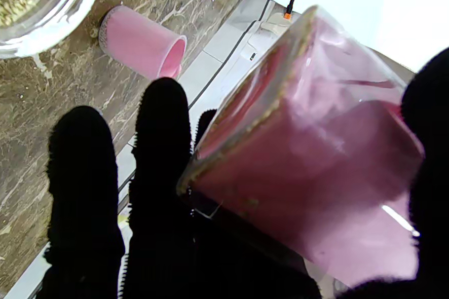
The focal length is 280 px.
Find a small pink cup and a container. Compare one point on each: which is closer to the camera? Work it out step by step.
Small pink cup: pixel (141, 47), depth ≈ 28.4 cm
Container: pixel (312, 176), depth ≈ 6.9 cm
Depths: 6.9 < 28.4
Closer to the camera: container
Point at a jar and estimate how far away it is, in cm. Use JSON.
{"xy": [3, 14], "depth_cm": 18.6}
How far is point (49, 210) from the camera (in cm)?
40.6
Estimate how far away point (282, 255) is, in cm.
8.7
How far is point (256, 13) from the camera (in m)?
1.108
